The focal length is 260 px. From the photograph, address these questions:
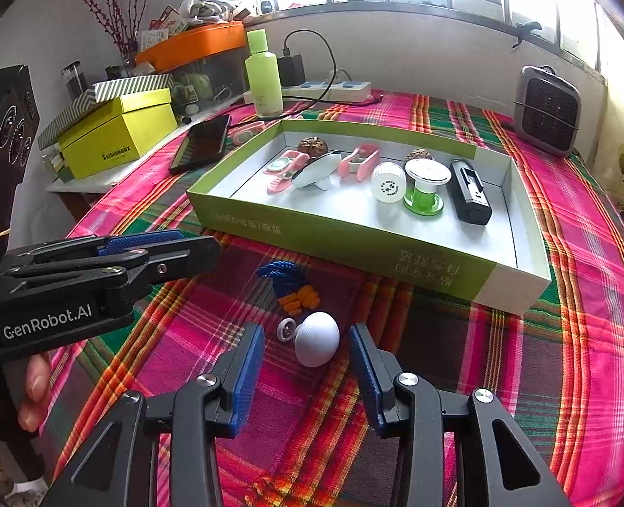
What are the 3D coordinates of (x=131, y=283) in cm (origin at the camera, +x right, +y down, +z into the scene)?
(-6.1, 1.0, 7.3)

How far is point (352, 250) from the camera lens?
145mm

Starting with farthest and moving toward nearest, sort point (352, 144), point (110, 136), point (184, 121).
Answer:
point (184, 121) → point (110, 136) → point (352, 144)

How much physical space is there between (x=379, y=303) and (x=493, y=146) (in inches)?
11.41

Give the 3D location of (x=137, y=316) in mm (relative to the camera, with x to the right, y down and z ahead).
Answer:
(-123, 43, 151)

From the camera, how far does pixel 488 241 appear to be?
15.8 centimetres

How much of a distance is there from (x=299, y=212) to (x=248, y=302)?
2.37 inches

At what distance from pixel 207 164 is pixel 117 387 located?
260 mm

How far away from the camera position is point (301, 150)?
0.23m

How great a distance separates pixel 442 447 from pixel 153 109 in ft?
1.90

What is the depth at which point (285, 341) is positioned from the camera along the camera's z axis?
0.13 meters

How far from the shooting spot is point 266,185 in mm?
228

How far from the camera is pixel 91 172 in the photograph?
1.319ft

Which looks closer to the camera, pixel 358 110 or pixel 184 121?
pixel 358 110

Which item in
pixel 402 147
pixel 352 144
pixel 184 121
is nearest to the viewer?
pixel 402 147

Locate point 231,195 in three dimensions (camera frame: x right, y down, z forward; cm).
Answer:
(-7.2, -5.2, 22.1)

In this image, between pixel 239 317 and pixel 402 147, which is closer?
pixel 239 317

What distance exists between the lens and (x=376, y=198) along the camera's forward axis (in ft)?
0.65

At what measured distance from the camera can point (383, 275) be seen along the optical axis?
14.9 centimetres

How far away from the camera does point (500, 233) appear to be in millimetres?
161

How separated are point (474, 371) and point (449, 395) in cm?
5.2

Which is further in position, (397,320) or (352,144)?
(352,144)

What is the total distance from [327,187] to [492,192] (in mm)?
153
